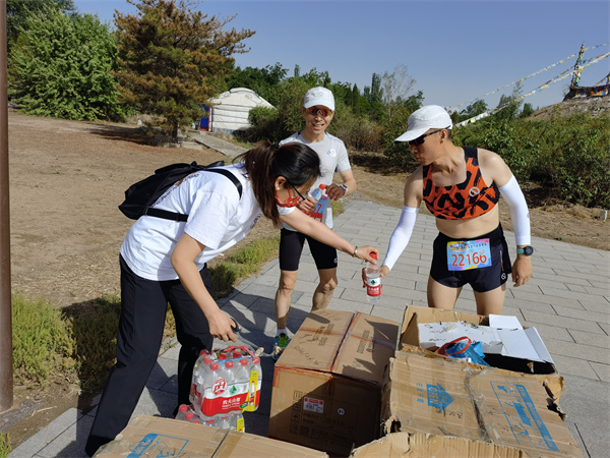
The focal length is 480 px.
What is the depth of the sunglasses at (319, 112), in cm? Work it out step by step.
Opposite edges: (305, 110), (332, 113)
True size ≈ 15.4 cm
Size in the image = √((332 - 305)² + (113 - 110)²) = 27 px
Distance = focal length · true size / size in the image = 480 · 15.4 / 27 = 273.8 cm
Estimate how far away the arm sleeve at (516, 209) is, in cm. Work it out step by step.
Opposite edges: (509, 179), (530, 245)
True size ≈ 28.7 cm
Size in the image = √((530 - 509)² + (245 - 179)²) = 69 px
Distance = focal length · true size / size in the image = 480 · 28.7 / 69 = 199.7 cm
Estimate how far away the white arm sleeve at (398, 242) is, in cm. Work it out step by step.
Opposite edges: (415, 208), (389, 271)
True size ≈ 28.1 cm
Size in the image = √((415 - 389)² + (271 - 208)²) = 68 px
Distance = focal length · true size / size in the image = 480 · 28.1 / 68 = 198.4 cm
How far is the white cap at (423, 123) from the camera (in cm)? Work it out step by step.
Opposite edges: (394, 140), (452, 123)
True size ≈ 25.0 cm
Size in the image = √((452 - 394)² + (140 - 123)²) = 60 px
Distance = focal length · true size / size in the image = 480 · 25.0 / 60 = 200.0 cm
